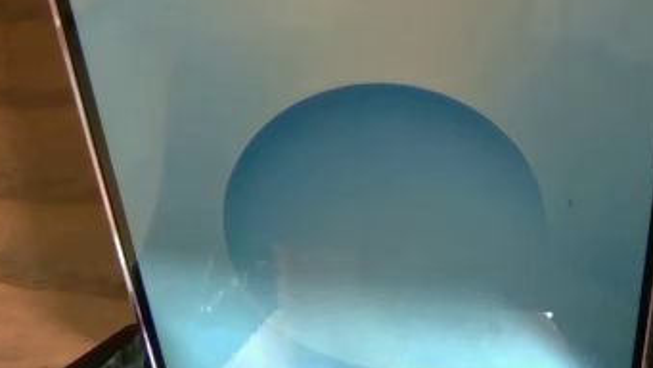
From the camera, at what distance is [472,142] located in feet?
0.241

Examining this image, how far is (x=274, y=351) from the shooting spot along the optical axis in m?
0.091

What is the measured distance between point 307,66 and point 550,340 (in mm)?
50

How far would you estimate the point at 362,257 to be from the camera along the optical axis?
82 millimetres

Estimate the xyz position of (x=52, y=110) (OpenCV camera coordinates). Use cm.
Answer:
(-3.6, -1.0, 8.6)

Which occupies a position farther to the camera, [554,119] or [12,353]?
[12,353]

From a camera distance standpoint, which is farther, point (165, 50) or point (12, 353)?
point (12, 353)

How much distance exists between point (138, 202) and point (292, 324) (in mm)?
27

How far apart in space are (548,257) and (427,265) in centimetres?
1.6

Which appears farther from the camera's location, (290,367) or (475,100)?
(290,367)

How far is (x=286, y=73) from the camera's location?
73 mm

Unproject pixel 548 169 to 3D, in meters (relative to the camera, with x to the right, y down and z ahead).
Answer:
(0.027, -0.002, 0.074)

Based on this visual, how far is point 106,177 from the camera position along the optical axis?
0.083 meters

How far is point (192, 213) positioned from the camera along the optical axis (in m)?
0.083

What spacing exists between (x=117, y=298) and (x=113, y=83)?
0.121 ft

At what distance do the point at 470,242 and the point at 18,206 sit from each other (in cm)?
6.4

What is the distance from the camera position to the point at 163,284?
8.8 cm

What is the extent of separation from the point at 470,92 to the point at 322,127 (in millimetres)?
18

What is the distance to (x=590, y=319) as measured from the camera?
0.270 feet

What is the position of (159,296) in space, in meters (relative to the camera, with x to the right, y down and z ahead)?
(-0.023, 0.015, 0.089)

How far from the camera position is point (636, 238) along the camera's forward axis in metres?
0.077
